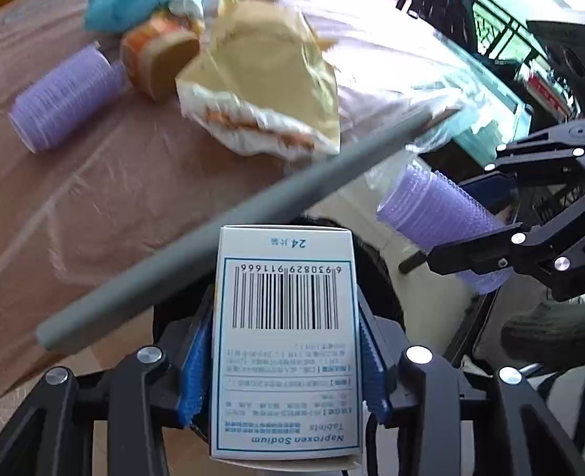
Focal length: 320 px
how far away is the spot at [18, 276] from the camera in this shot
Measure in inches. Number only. 5
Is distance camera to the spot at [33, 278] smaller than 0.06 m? no
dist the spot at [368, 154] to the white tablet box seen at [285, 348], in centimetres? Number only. 14
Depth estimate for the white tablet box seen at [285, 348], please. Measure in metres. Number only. 0.08
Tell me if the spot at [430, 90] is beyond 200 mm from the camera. yes
